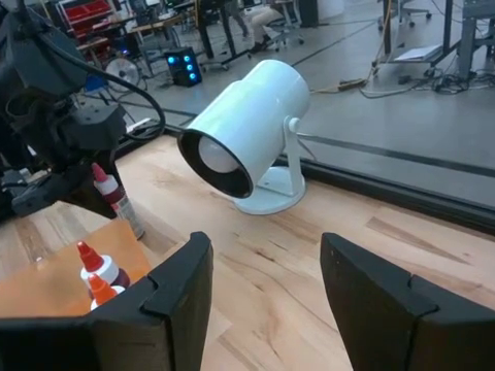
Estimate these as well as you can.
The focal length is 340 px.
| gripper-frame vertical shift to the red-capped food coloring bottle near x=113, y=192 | 10 centimeters down |
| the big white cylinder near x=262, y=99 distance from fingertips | 29 centimeters |
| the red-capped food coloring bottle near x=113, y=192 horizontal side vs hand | Left |
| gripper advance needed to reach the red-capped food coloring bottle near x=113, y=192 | 30 centimeters |
